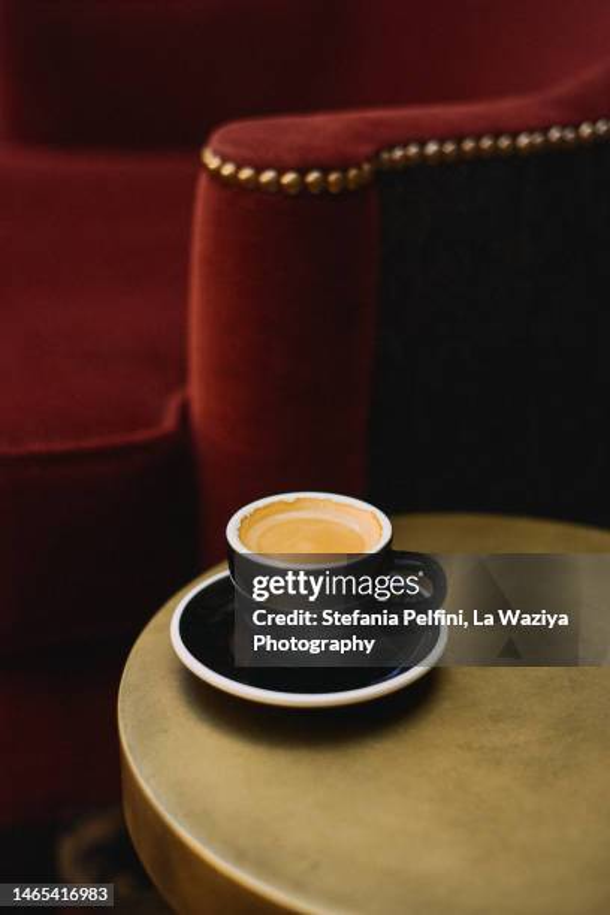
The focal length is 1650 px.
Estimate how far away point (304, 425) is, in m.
0.948
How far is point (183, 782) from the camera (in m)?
0.680
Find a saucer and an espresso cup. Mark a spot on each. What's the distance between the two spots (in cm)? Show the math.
Saucer: pixel (284, 682), depth ≈ 71.3 cm
Espresso cup: pixel (323, 547), depth ≈ 74.8 cm
Gap in the image plane ≈ 5.9 cm
Depth gap = 74.8 - 71.3 = 3.5 cm
Distance = √(gap in the image plane² + depth gap²) = √(5.9² + 3.5²) = 6.9 cm
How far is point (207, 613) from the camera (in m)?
0.774
